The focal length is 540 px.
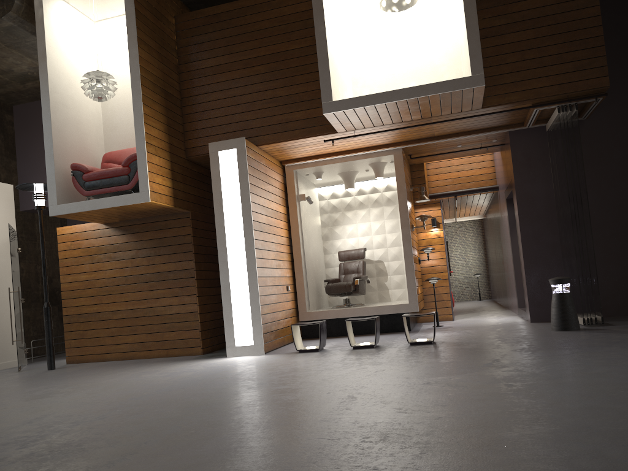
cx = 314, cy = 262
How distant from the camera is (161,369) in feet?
22.9

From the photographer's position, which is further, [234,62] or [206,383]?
[234,62]

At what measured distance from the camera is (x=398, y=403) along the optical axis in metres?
3.72

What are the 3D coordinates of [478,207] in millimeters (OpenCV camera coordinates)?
(4194, -1402, 13833)

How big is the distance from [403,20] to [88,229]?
6.03 m

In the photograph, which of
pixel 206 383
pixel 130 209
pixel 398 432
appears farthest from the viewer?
pixel 130 209

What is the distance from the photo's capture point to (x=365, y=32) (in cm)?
861

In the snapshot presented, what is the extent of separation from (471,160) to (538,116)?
3.82m

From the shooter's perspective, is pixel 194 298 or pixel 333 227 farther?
pixel 333 227

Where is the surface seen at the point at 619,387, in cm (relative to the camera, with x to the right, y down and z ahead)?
(201, 82, 357)

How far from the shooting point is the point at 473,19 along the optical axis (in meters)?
6.53

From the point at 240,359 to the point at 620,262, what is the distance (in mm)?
5817

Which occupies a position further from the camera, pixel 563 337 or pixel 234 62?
pixel 234 62

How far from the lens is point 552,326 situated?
7.10m

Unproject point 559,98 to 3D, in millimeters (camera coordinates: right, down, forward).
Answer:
(3280, -2193, 7254)

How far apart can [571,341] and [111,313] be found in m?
6.69

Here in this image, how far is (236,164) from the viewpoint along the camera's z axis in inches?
305

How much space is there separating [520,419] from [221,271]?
5.37 m

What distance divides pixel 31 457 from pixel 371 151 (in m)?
6.93

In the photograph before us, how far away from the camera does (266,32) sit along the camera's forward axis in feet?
26.9

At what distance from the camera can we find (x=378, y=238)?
10.6 metres

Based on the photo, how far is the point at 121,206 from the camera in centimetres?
746

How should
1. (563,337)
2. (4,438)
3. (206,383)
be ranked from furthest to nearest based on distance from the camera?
(563,337), (206,383), (4,438)
